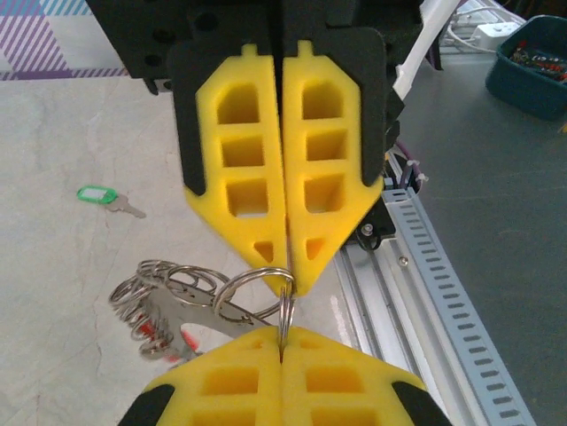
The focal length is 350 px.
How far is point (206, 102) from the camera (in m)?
0.086
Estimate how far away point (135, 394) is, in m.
0.290
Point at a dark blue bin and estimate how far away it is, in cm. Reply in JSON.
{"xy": [531, 74], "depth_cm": 52.3}
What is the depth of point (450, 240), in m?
0.405
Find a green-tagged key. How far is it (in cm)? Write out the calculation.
Pixel: (106, 196)
Edge pixels: (77, 192), (117, 197)
Size in pixels = sqrt((117 - 77)^2 + (197 - 192)^2) = 40 px
Real size ≈ 5.0 cm
Depth = focal length * real size / size in pixels = 350 * 5.0 / 40 = 43.8 cm
